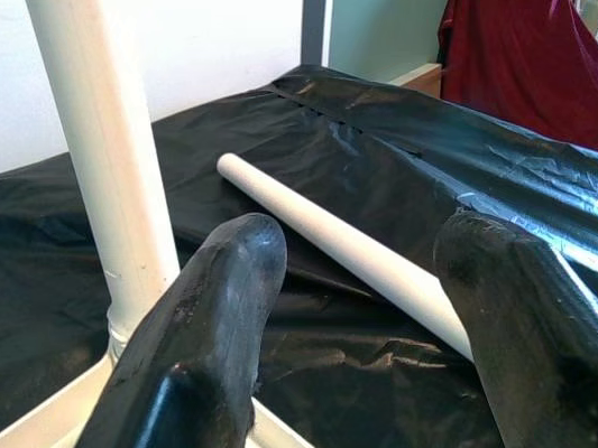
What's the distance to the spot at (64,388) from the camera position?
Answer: I'd estimate 24.1 cm.
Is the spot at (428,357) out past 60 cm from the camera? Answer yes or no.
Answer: No.
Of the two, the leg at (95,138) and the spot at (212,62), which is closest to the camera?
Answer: Should be the leg at (95,138).
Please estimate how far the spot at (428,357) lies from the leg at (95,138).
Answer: I get 22.7 cm.
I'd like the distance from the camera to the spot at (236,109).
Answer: Roughly 57.2 cm.
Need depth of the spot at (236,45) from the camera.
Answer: It's about 62.4 cm away.
